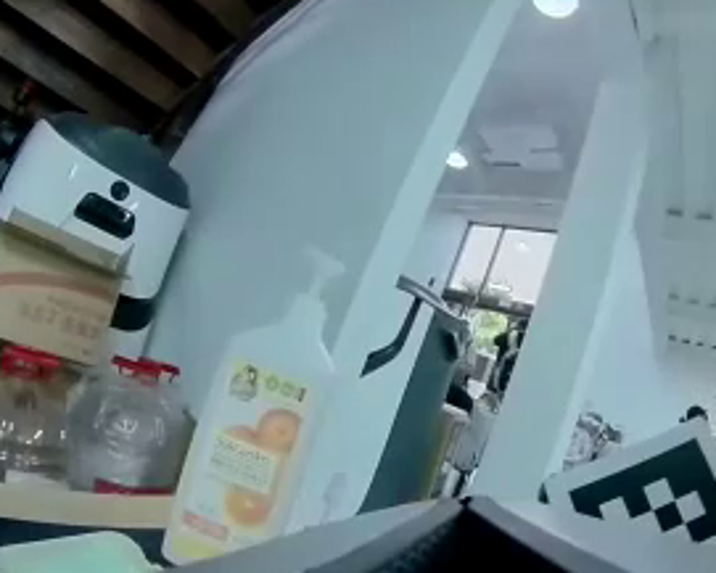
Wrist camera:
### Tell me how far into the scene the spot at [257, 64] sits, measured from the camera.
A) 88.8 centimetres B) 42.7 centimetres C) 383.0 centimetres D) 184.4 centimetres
D) 184.4 centimetres

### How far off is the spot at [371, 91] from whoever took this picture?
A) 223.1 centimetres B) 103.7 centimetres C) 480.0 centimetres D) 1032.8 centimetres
B) 103.7 centimetres

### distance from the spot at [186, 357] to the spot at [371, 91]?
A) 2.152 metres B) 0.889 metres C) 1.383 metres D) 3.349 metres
B) 0.889 metres

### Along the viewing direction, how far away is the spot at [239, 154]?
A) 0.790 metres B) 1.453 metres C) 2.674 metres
B) 1.453 metres

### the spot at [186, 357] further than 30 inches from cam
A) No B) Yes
B) Yes

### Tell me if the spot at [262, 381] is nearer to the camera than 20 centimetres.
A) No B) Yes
A) No

